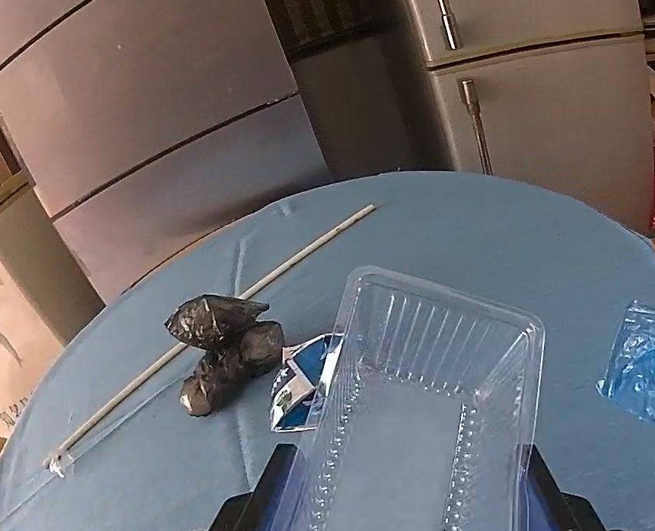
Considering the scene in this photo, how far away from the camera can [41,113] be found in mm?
730

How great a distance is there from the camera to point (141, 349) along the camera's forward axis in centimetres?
58.2

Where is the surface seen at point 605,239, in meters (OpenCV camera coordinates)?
(0.283, -0.035, 0.417)

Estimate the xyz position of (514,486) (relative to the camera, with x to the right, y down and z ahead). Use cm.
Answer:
(4.5, 5.4, 9.8)

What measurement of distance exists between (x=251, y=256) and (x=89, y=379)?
0.293m

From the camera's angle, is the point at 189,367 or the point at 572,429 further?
the point at 189,367

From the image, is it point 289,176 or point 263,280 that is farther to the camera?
point 289,176

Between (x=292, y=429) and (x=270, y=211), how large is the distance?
19.43 inches

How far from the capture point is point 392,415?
139 millimetres

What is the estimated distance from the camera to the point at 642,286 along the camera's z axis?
34.3 centimetres

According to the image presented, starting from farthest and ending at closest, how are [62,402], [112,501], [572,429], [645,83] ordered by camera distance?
[645,83] → [62,402] → [112,501] → [572,429]

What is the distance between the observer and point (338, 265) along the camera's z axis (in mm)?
554

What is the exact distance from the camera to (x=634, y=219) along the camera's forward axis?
96.7cm

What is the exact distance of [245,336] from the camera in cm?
42.5

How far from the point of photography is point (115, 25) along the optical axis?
2.213 ft

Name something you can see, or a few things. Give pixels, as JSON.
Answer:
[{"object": "clear tray", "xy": [418, 460]}]

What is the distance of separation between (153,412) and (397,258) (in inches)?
12.60

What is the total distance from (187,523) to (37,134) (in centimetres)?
77.8
